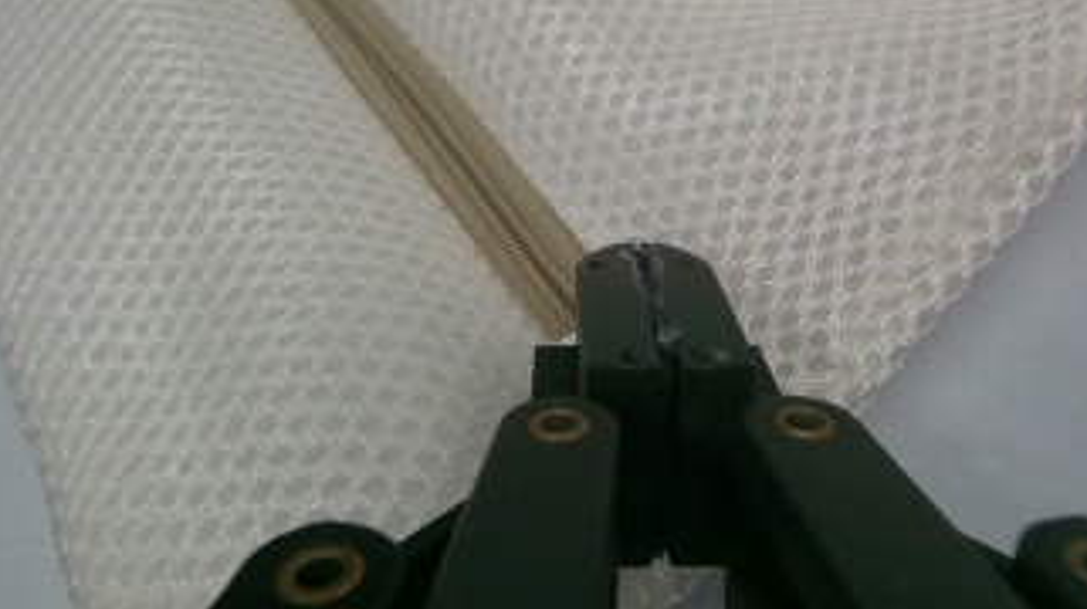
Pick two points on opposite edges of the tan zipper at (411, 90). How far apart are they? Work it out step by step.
True span ≈ 1.3 cm
Endpoints: (381, 113), (435, 73)
Span in pixels = √((435 - 381)² + (113 - 73)²) = 67 px
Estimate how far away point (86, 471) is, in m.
0.10
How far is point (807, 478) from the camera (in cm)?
6.2
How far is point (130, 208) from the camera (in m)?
0.12
